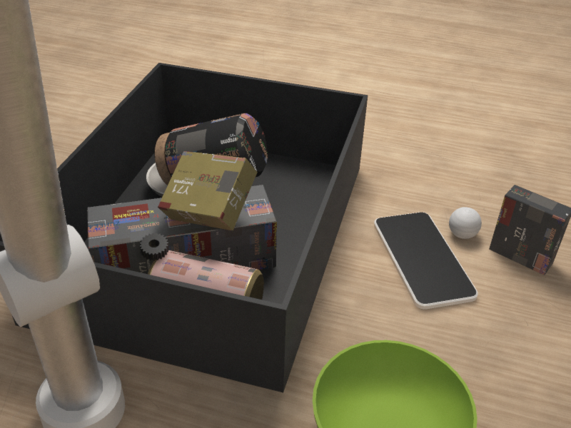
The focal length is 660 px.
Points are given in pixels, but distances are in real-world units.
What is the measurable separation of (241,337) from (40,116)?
0.303 m

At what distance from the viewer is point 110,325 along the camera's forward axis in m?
0.666

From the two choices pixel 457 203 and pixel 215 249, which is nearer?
pixel 215 249

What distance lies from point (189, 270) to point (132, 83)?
0.565 meters

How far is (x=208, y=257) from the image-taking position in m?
0.752

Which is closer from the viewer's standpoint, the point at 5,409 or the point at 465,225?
the point at 5,409

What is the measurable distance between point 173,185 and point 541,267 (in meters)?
0.443

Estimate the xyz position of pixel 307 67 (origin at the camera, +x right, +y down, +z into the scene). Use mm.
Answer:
(41, -265, 1197)

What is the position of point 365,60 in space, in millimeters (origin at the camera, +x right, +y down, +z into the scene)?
(147, -282, 1222)

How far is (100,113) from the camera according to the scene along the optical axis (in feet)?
3.467

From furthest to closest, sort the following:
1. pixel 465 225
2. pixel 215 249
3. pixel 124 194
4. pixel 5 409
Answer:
pixel 124 194
pixel 465 225
pixel 215 249
pixel 5 409

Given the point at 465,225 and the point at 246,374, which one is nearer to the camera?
the point at 246,374

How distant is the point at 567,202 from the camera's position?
905 millimetres

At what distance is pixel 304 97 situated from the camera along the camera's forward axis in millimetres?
901

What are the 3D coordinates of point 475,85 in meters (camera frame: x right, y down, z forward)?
(0.331, -0.224, 1.157)

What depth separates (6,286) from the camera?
18.85 inches

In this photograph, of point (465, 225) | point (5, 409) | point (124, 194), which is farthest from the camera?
point (124, 194)

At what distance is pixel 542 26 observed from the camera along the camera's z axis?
1362 millimetres

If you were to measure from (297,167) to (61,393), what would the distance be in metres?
0.482

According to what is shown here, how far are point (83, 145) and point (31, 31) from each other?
42.4 cm

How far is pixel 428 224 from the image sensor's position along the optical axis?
0.849 meters

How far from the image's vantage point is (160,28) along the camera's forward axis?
1.314 metres

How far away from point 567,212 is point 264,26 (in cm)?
78.0
